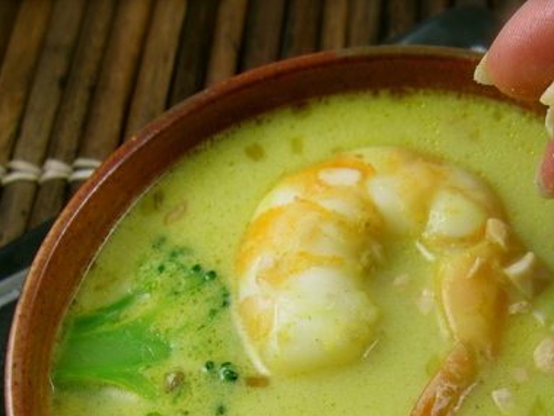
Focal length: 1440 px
- How much is the width of the shrimp?
- 4.5 cm
